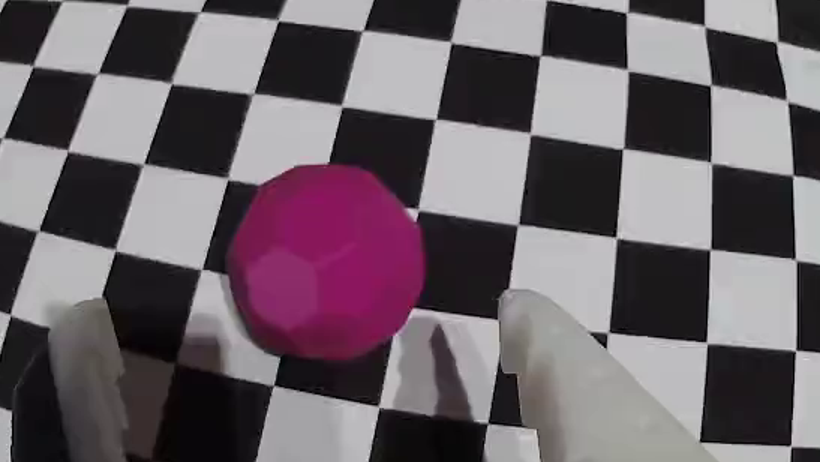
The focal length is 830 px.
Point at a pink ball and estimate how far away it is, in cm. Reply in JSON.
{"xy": [327, 255], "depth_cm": 12.6}
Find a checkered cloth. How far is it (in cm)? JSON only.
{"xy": [592, 86], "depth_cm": 17.7}
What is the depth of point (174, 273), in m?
0.157
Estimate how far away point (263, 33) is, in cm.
18.4
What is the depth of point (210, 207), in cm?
16.4
